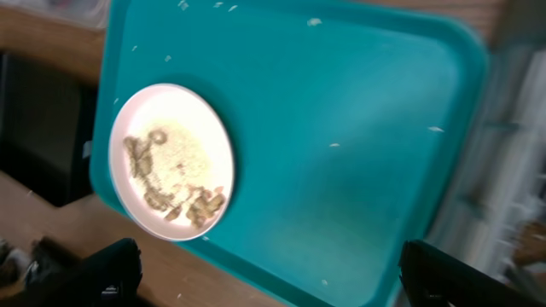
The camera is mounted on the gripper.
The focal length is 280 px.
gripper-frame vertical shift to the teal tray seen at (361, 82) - up 2.3 cm
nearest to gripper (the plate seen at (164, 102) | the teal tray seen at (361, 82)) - the teal tray
